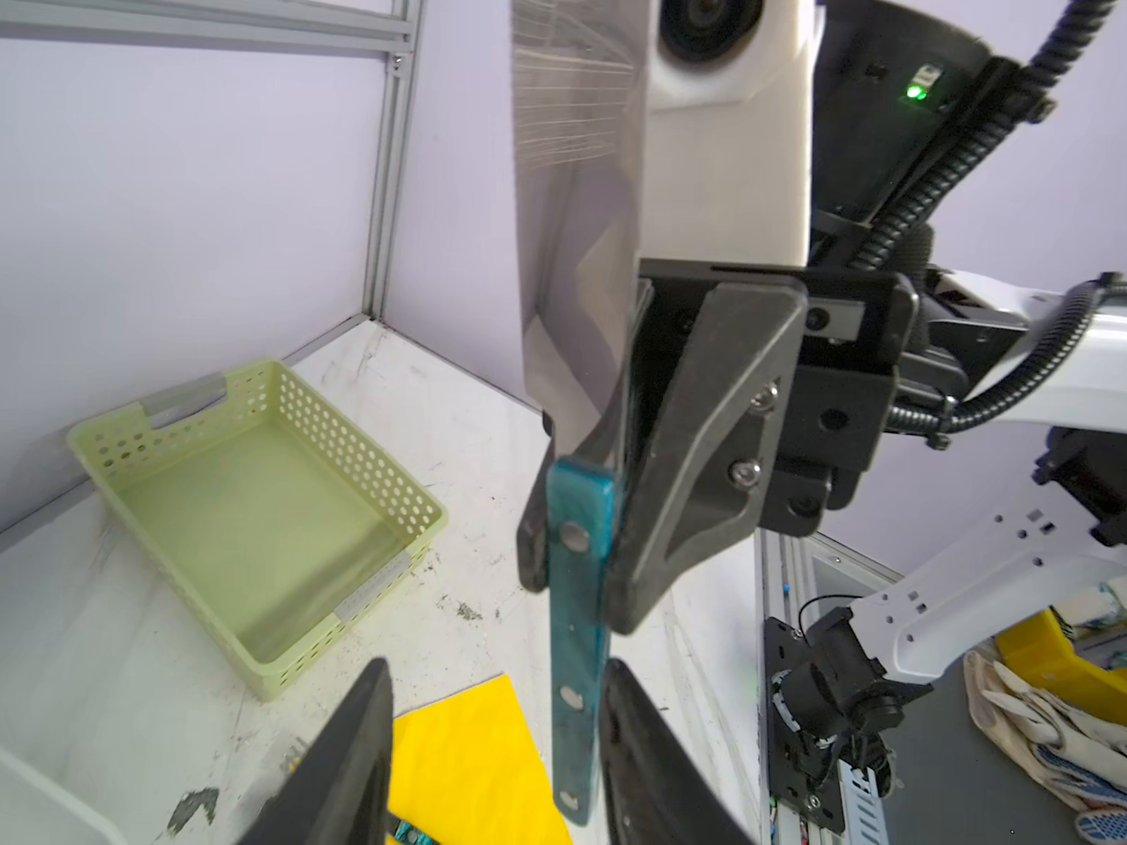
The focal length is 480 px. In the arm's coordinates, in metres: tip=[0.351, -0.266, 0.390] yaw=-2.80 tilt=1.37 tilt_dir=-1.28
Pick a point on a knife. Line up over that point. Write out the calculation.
Knife: at (578, 621)
Spot straight below the gripper: below the picture
Error right in the picture ≈ 0.013 m
Error up in the picture ≈ 0.008 m
Picture right, in the arm's axes = (cos(yaw), sin(yaw)) = (cos(-2.80), sin(-2.80)) = (-0.942, -0.335)
Picture up, in the arm's axes = (-sin(yaw), cos(yaw)) = (0.335, -0.942)
Move = error right × picture right + error up × picture up = 0.013 × (-0.942, -0.335) + 0.008 × (0.335, -0.942) = (-0.010, -0.012) m
Goal = tip + move = (0.351, -0.266) + (-0.010, -0.012) = (0.341, -0.278) m
Distance to move = √((-0.010)² + (-0.012)²) = 0.016 m
Lined up to begin with (within 0.02 m)? 0.016 < 0.02, so yes
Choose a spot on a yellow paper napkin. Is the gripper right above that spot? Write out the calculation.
Yellow paper napkin: at (465, 762)
Spot straight below the gripper: below the picture
Error right in the picture ≈ 0.066 m
Error up in the picture ≈ 0.104 m
Picture right, in the arm's axes = (cos(yaw), sin(yaw)) = (cos(-2.80), sin(-2.80)) = (-0.942, -0.335)
Picture up, in the arm's axes = (-sin(yaw), cos(yaw)) = (0.335, -0.942)
Move = error right × picture right + error up × picture up = 0.066 × (-0.942, -0.335) + 0.104 × (0.335, -0.942) = (-0.027, -0.120) m
Goal = tip + move = (0.351, -0.266) + (-0.027, -0.120) = (0.324, -0.386) m
Distance to move = √((-0.027)² + (-0.120)²) = 0.123 m
Lined up (within 0.02 m)? 0.123 ≥ 0.02, so no
